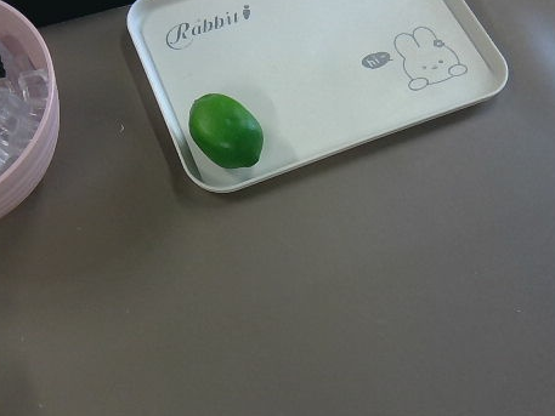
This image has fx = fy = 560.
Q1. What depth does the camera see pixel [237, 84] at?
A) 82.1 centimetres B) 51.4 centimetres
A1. B

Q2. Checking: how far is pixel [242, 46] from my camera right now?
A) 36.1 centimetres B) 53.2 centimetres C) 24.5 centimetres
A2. B

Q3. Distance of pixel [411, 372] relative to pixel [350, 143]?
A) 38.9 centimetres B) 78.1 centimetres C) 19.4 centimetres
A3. C

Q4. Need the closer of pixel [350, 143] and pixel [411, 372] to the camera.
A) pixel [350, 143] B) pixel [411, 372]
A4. B

